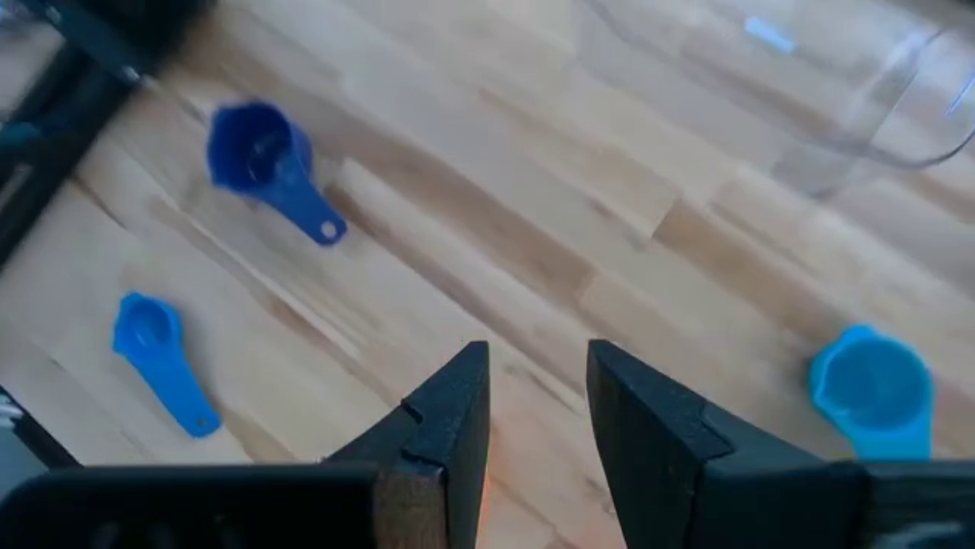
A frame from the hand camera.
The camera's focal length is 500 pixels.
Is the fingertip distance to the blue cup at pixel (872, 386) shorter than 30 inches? yep
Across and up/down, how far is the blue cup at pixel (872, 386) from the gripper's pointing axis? 9.6 inches to the right, 5.2 inches down
